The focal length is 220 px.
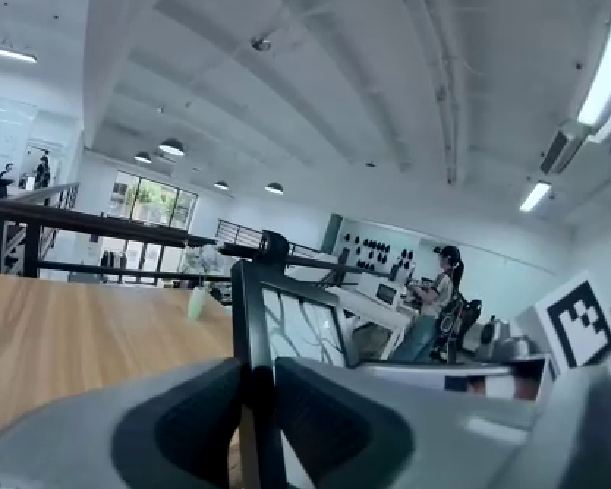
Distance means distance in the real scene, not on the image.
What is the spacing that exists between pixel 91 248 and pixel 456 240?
32.984ft

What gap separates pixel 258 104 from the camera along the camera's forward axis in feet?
13.80

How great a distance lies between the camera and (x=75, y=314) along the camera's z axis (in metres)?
0.43

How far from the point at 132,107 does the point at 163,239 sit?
5.62 m

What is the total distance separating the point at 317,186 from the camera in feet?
21.30

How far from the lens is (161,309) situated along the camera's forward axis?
2.325ft

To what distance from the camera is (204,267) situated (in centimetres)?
66.6

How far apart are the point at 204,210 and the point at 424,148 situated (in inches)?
254.67

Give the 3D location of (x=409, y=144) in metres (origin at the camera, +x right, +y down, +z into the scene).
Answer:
(2.182, -2.036, 4.307)

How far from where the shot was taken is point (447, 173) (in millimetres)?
4388

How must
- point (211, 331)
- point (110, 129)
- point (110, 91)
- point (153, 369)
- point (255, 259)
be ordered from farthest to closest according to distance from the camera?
1. point (110, 129)
2. point (110, 91)
3. point (255, 259)
4. point (211, 331)
5. point (153, 369)

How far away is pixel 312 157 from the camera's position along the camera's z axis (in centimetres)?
645.1

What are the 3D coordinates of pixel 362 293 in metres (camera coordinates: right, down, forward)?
(0.697, 0.584, 2.658)

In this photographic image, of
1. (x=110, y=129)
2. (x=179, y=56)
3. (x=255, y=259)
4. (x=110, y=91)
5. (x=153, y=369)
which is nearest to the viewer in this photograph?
(x=153, y=369)

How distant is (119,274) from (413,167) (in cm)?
596.4

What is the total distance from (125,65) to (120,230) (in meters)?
4.51

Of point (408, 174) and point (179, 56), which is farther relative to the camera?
point (408, 174)

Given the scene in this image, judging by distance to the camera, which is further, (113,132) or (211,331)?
(113,132)

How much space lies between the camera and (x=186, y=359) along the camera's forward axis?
51.4cm

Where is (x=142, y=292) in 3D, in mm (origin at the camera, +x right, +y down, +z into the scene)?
(-682, 204, 765)

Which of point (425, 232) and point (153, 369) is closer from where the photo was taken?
point (153, 369)

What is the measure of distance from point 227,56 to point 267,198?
14.938 feet

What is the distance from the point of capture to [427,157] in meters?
4.52
